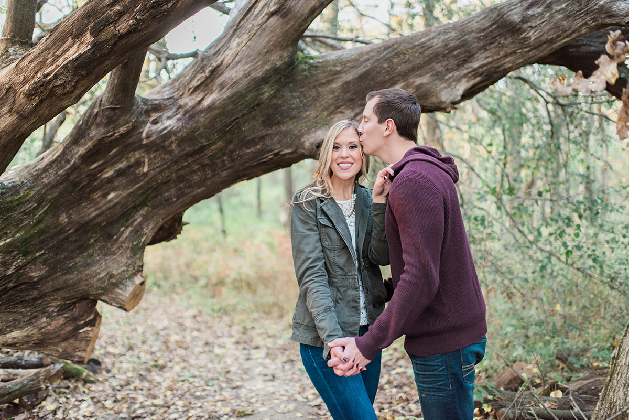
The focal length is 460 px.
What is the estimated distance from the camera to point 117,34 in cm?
225

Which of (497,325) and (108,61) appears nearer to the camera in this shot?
(108,61)

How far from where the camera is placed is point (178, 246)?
465 inches

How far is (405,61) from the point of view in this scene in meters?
3.43

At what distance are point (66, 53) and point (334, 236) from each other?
5.54 ft

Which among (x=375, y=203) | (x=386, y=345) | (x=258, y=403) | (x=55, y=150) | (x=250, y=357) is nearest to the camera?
(x=386, y=345)

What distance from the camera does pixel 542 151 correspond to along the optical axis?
532cm

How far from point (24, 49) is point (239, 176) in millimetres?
1589

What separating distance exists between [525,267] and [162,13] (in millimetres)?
4531

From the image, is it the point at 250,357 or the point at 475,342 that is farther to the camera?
the point at 250,357

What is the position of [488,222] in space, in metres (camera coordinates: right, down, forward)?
(1.85, 0.13, 4.88)

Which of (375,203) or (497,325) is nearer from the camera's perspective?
(375,203)

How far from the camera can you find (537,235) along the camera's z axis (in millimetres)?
4715

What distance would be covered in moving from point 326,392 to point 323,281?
59 cm

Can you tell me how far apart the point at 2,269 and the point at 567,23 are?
166 inches

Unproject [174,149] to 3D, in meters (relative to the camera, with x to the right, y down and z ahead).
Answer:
(-1.00, -0.43, 3.27)

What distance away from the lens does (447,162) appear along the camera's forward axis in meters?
2.39

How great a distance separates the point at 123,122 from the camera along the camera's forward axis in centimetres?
307

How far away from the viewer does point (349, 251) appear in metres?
2.54

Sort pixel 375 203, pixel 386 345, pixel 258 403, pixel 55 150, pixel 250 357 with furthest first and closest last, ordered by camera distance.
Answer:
pixel 250 357 > pixel 258 403 > pixel 55 150 > pixel 375 203 > pixel 386 345

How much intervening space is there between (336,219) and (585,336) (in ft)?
11.8

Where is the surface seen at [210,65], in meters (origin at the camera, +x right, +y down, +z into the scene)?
(-0.74, -1.02, 3.25)

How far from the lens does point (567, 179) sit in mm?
4844
